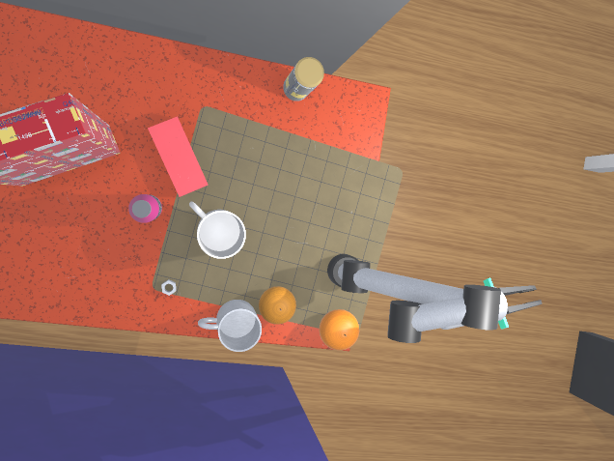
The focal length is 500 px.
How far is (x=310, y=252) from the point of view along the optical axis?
103.4 cm

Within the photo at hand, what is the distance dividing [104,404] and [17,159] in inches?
31.07

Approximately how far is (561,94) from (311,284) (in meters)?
1.468

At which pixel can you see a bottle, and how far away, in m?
[145,208], 0.845 m

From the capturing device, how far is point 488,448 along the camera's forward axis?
195.7 centimetres

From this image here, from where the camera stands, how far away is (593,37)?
1.942m

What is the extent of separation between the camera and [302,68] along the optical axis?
2.865ft

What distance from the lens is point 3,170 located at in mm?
707

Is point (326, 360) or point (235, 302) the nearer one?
point (235, 302)

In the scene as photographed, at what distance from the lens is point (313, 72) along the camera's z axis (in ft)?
2.879

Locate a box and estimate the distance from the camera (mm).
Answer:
[50,140], 648 mm

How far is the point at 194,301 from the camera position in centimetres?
99.1

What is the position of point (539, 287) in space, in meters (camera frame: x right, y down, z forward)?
(0.915, 0.225, 1.960)

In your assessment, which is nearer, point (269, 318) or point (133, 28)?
point (269, 318)

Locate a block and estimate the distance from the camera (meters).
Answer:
(178, 157), 0.938 meters

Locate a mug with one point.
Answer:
(219,232)

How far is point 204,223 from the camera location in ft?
3.219

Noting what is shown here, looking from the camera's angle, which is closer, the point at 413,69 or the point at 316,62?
the point at 316,62

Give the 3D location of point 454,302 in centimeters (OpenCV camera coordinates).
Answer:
(21.8, 10.7, 73.7)

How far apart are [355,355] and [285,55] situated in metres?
1.061

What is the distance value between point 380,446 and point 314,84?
1.469 meters
